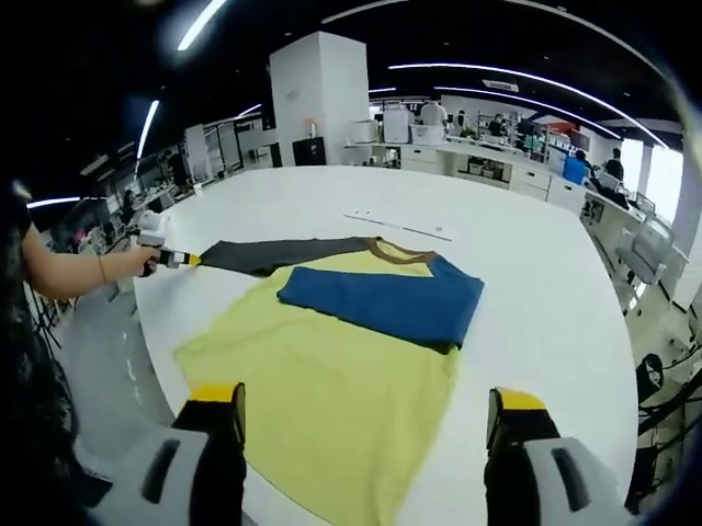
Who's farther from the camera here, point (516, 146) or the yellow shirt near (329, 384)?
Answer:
Point (516, 146)
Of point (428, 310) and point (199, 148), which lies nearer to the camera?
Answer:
Point (428, 310)
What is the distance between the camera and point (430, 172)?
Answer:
211.6 cm
